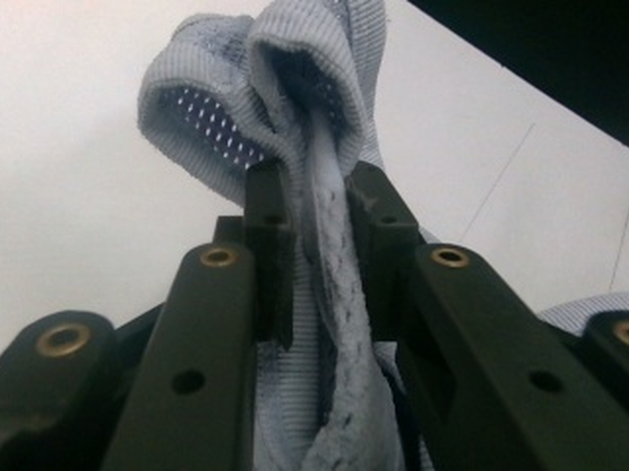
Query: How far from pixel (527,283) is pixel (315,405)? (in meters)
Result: 0.206 meters
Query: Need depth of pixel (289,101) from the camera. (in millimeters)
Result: 104 millimeters
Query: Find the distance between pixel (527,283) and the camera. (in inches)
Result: 10.3 inches
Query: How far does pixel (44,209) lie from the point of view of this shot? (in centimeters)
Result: 18.0 centimeters
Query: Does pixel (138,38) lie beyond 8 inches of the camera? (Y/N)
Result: Y
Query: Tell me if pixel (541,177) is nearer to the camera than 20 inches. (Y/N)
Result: Y
